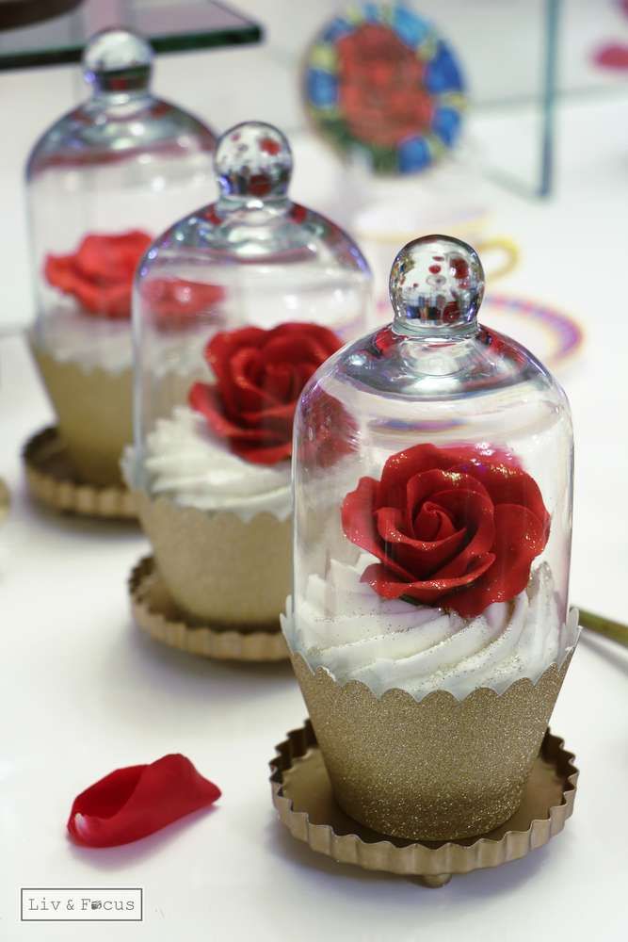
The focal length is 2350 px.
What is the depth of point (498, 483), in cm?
62.8
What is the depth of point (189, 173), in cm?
89.2
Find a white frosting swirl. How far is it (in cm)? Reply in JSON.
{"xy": [426, 637], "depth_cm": 62.3}
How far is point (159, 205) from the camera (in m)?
0.903
